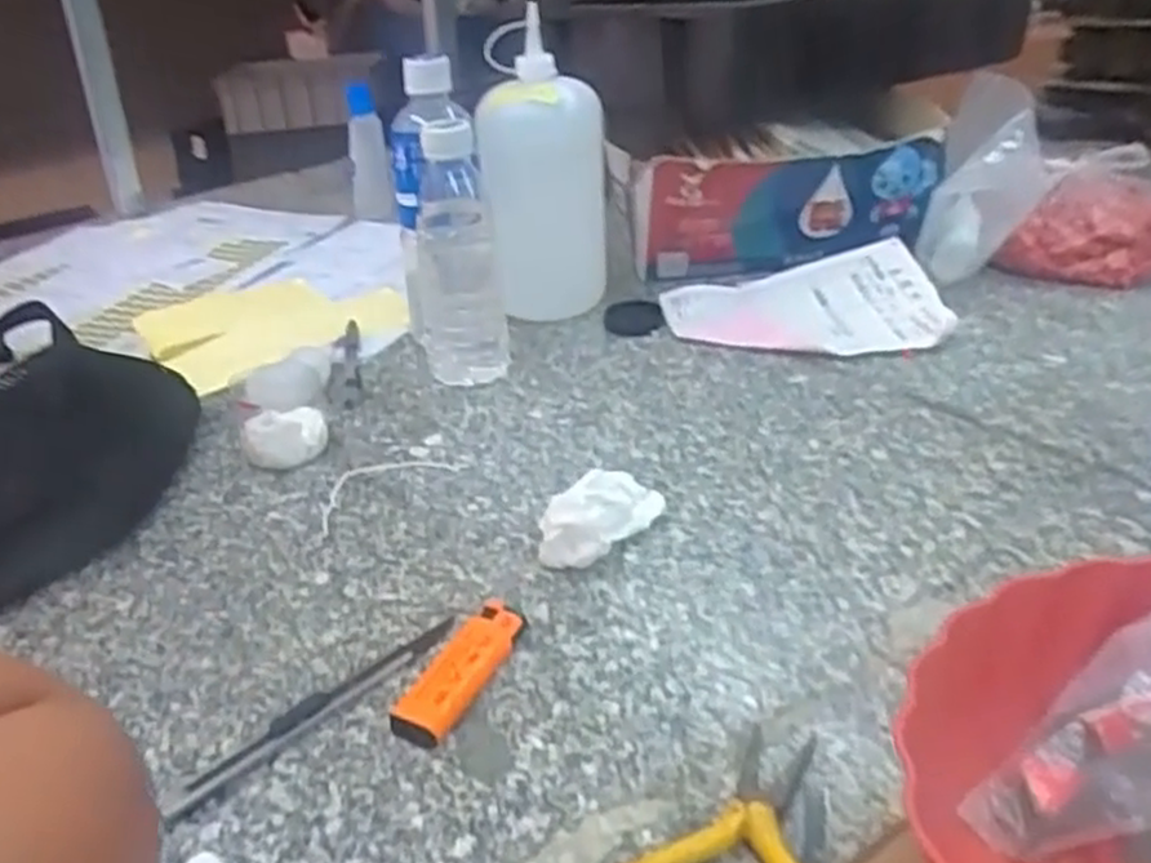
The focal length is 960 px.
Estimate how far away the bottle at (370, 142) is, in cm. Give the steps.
Edges: (362, 80), (374, 221)
True span ≈ 15.0 cm
Apparent span = √((374 - 362)² + (221 - 80)²) = 142 px
Depth = focal length × true span / apparent span = 960 × 15.0 / 142 = 101.4 cm
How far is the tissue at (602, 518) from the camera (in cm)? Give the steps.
Edges: (543, 565), (657, 490)
True span ≈ 7.0 cm
Apparent span = √((657 - 543)² + (565 - 490)²) = 136 px
Depth = focal length × true span / apparent span = 960 × 7.0 / 136 = 49.4 cm
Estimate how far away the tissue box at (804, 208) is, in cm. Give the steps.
Edges: (629, 212), (938, 184)
True span ≈ 24.9 cm
Apparent span = √((938 - 629)² + (212 - 184)²) = 310 px
Depth = focal length × true span / apparent span = 960 × 24.9 / 310 = 77.1 cm
